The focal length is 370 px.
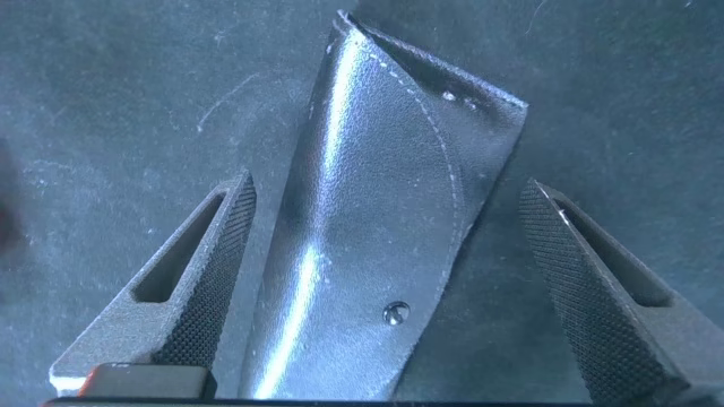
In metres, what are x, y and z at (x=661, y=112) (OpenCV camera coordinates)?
(0.103, -0.032, 0.124)

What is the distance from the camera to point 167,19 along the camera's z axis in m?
0.129

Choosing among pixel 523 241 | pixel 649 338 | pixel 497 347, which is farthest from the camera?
pixel 497 347

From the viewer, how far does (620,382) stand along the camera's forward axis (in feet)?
0.258

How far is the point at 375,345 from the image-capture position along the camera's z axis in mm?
142

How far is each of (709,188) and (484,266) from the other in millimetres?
84

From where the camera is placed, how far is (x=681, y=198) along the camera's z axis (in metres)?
0.134

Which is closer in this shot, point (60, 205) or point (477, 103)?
point (477, 103)

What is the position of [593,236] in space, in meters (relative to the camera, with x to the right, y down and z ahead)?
(0.064, 0.008, 0.100)

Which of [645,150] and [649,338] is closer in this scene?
[649,338]

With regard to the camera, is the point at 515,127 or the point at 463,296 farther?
the point at 463,296

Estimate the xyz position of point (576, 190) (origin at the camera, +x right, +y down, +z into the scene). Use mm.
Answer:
(82, -6, 137)

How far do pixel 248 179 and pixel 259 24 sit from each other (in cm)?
5.4

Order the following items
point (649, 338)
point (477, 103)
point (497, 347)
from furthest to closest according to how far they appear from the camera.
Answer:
1. point (497, 347)
2. point (477, 103)
3. point (649, 338)

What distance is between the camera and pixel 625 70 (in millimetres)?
121

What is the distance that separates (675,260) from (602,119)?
6.8 cm

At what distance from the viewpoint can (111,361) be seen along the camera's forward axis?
6.7cm

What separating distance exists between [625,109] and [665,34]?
2.4 centimetres

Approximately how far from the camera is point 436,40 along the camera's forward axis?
123 mm

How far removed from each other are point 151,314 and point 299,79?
0.090 metres

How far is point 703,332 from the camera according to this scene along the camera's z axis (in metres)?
0.074

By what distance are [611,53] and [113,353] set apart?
15.9 centimetres

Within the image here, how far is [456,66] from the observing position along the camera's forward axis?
0.409ft
